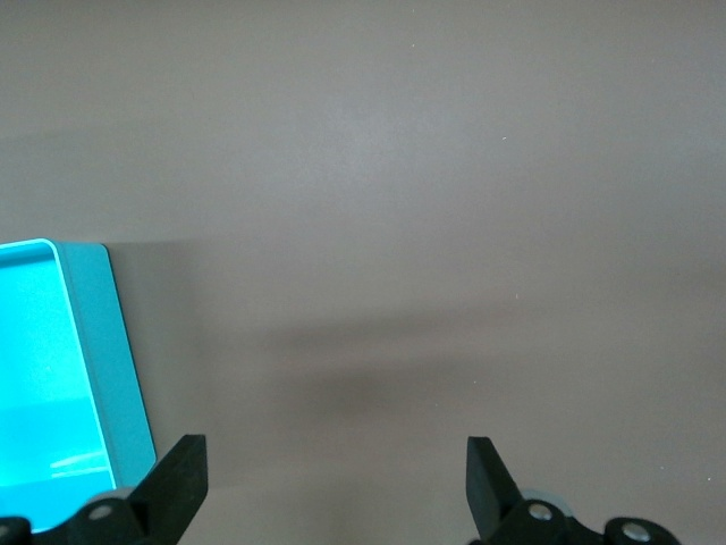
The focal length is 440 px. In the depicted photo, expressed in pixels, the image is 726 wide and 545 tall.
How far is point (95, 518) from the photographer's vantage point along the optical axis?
3.96 inches

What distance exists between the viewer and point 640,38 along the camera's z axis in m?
0.509

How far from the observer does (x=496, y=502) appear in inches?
4.48

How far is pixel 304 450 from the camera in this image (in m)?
0.587

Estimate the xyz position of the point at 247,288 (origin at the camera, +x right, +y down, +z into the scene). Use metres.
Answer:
(-0.150, 0.015, 0.556)

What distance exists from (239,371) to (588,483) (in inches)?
19.28

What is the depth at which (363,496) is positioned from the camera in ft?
1.953

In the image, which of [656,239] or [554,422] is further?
[554,422]

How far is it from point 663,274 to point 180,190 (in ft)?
2.002

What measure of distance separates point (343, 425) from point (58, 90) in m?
0.544

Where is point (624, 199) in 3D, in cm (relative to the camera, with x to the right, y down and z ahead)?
(31.6, -9.6, 53.5)

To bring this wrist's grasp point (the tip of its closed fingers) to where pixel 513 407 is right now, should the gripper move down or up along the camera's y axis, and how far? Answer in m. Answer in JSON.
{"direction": "down", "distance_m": 0.108}

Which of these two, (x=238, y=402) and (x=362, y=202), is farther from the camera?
(x=238, y=402)

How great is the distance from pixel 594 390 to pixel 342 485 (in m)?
0.358

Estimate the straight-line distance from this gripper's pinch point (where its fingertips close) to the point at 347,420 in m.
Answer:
0.435

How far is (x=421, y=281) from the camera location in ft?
1.812

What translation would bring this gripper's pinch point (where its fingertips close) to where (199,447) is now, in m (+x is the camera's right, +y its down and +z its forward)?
(-0.045, -0.006, -0.019)

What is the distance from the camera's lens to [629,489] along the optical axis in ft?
1.934

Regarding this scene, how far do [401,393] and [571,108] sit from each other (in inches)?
16.08

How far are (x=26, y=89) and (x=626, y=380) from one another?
83.2 centimetres

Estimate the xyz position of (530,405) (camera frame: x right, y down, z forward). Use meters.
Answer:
(0.215, 0.168, 0.574)

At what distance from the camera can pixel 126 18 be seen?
513 mm

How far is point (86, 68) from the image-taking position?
0.522 metres

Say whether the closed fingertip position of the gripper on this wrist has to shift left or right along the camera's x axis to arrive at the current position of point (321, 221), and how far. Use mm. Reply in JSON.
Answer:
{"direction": "left", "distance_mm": 45}

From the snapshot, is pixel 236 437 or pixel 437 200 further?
pixel 236 437
